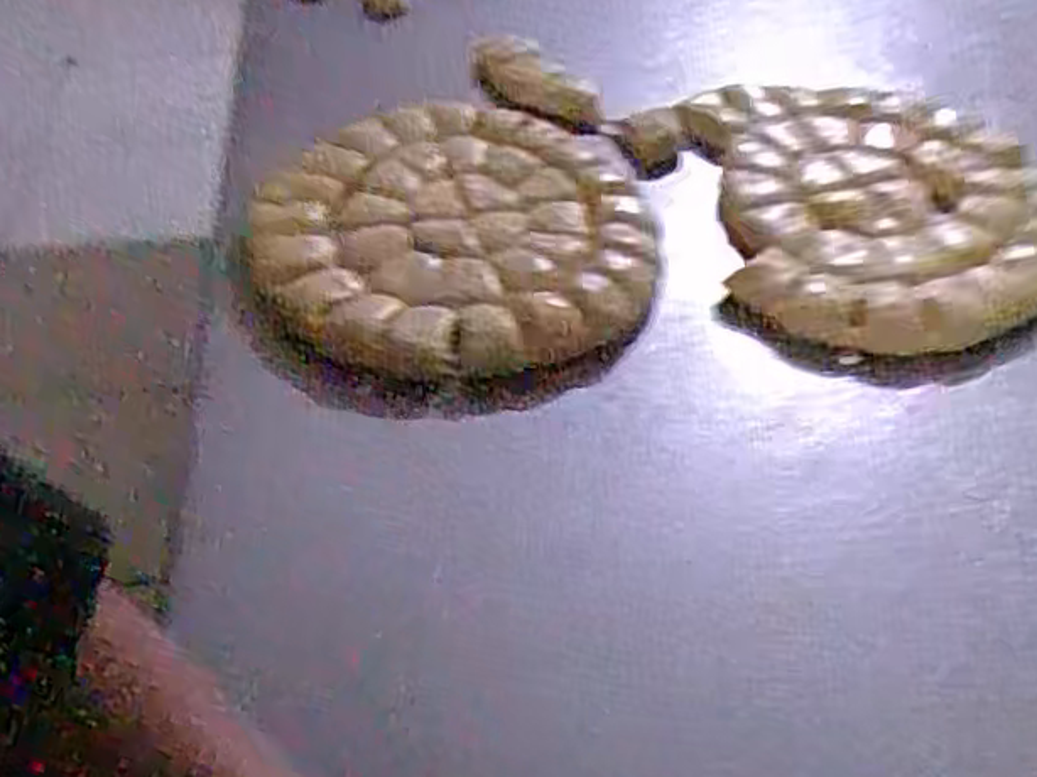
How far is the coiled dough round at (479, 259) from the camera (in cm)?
72.2
